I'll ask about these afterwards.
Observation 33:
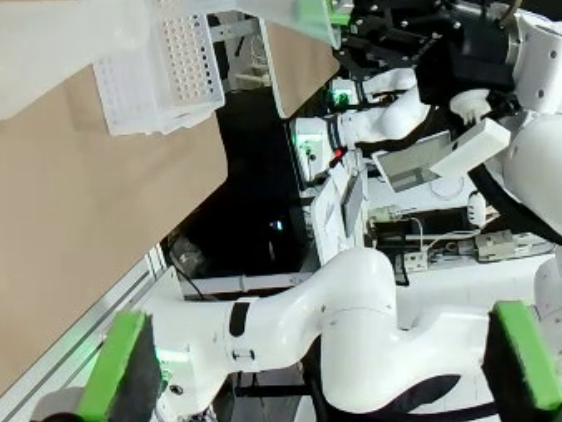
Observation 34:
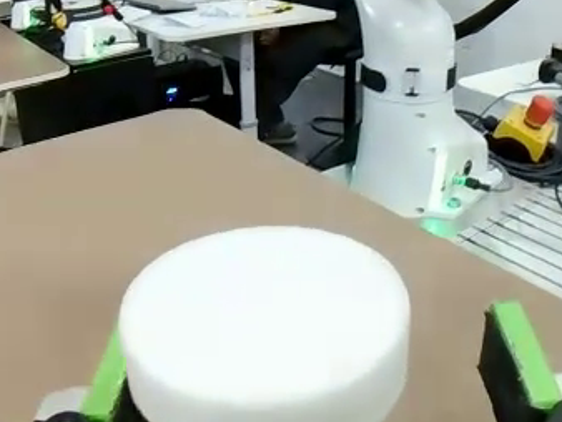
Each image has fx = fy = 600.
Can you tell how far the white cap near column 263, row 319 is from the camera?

10.2 cm

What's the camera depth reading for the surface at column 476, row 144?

75.1 cm

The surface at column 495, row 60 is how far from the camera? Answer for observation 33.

44.3 cm

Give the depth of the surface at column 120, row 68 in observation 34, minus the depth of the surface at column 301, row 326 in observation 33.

81.6 cm

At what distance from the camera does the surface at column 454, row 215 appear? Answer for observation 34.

71.0 cm

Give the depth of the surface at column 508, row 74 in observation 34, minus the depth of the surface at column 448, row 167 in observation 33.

65.7 cm

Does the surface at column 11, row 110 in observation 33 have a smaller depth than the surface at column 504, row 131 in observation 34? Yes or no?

Yes

